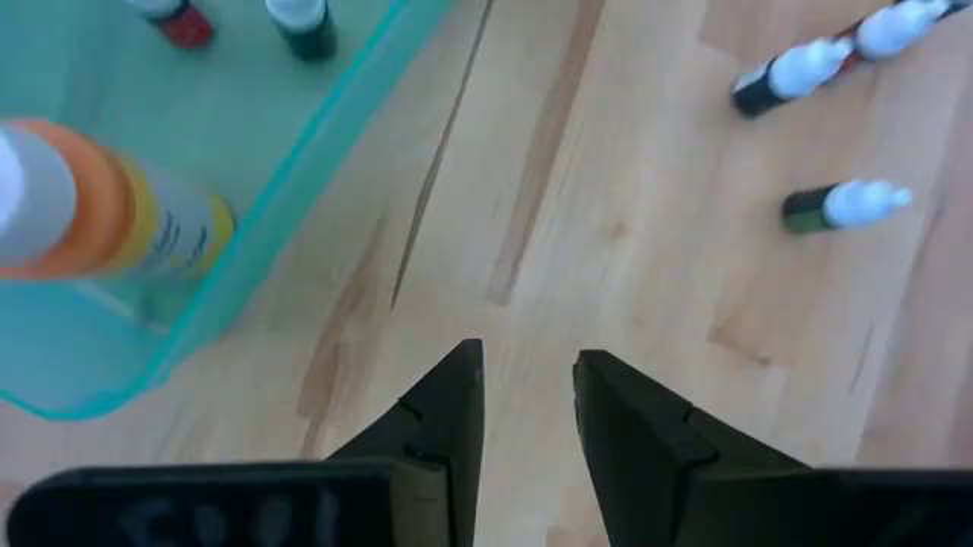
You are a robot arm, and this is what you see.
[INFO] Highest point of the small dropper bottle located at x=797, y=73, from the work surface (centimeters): 4.3
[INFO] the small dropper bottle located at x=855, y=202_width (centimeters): 1.7
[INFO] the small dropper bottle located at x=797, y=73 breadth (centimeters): 1.8
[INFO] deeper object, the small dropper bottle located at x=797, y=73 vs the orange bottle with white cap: small dropper bottle
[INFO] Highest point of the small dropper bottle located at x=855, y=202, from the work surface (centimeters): 4.4
